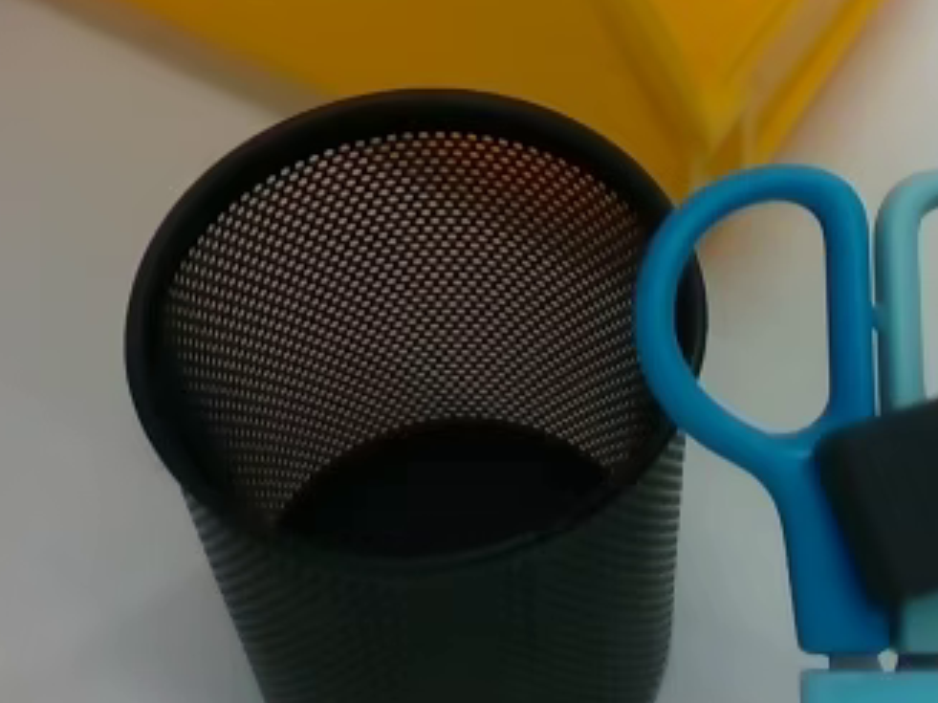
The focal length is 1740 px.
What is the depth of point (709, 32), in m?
0.408
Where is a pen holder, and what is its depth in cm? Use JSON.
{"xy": [400, 414], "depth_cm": 33.8}
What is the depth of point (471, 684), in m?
0.260
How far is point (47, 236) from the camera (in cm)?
38.9
